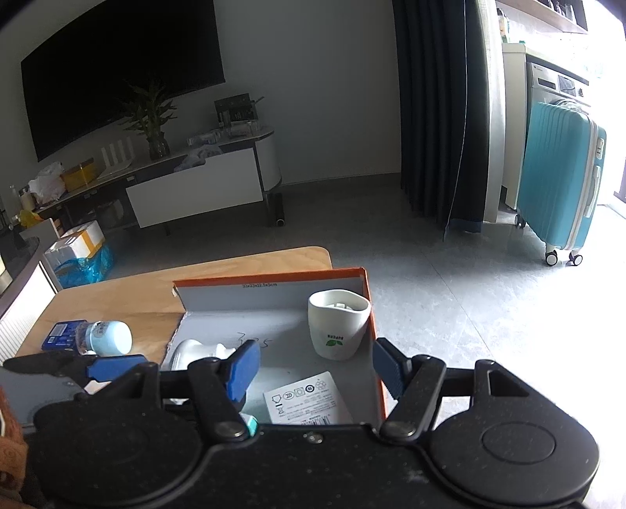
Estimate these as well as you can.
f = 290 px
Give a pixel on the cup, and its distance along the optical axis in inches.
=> (339, 325), 9.2 inches
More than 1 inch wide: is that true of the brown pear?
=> no brown pear in this image
